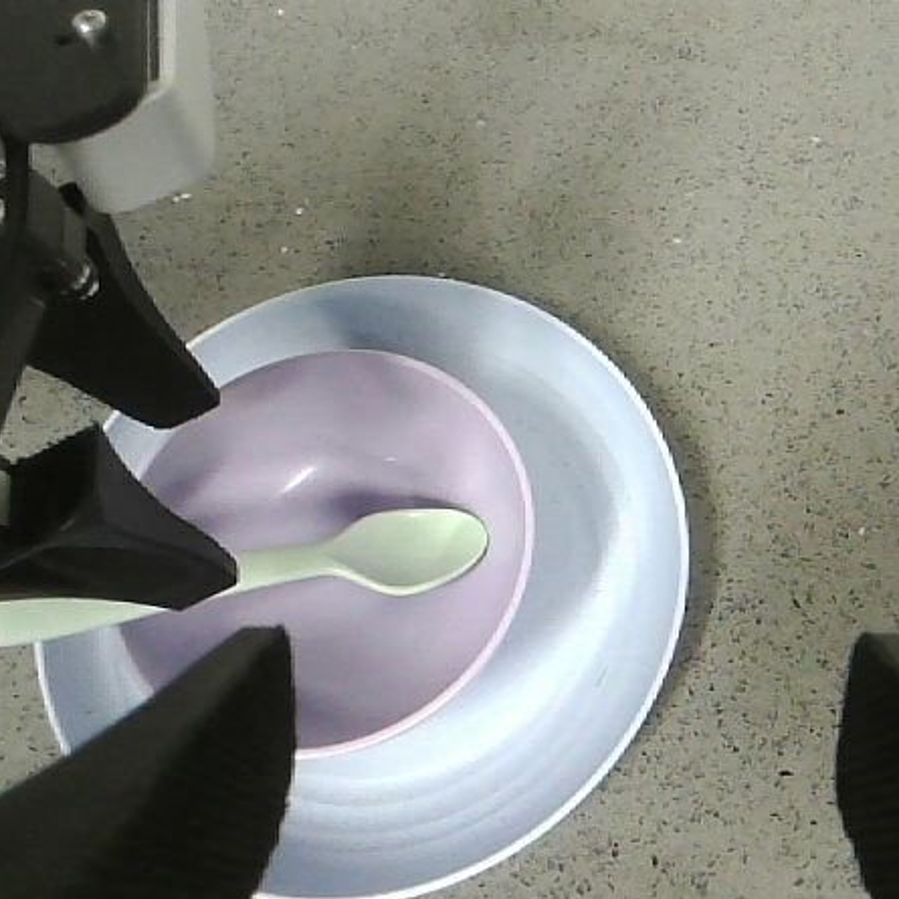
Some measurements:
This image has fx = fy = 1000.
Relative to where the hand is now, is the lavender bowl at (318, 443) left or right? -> left
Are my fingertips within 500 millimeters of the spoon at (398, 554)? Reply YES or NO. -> YES
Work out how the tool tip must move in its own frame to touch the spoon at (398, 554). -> 59 millimeters left, 86 millimeters down and 207 millimeters forward
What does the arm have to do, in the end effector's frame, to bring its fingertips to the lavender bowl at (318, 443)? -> 91 millimeters left, 58 millimeters down and 240 millimeters forward
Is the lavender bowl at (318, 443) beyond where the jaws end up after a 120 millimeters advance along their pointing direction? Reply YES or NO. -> YES
